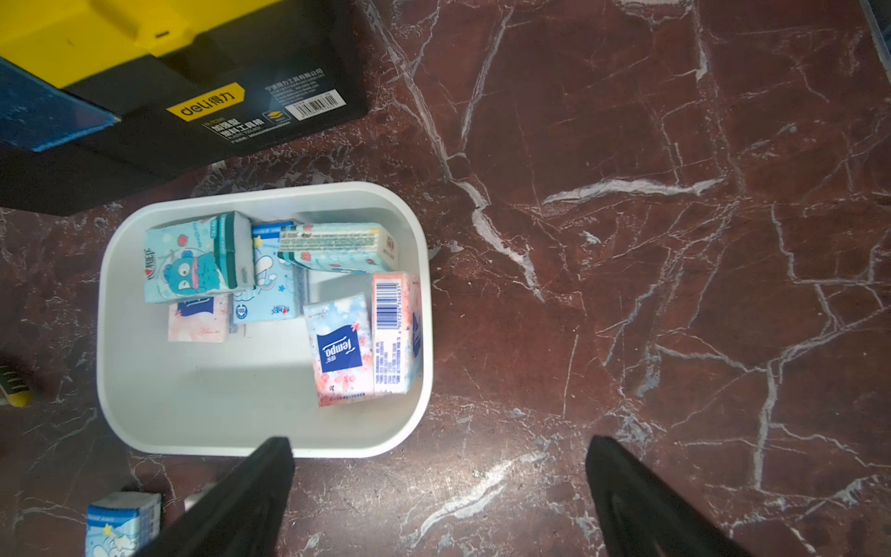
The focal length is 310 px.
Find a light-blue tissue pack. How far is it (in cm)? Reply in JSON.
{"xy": [276, 298], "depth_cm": 24.7}
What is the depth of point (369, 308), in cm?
24.0
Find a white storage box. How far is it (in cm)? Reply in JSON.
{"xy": [187, 397], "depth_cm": 26.5}
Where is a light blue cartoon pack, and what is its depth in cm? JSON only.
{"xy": [199, 256], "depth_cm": 22.6}
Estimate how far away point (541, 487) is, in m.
0.24
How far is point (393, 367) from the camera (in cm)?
20.5
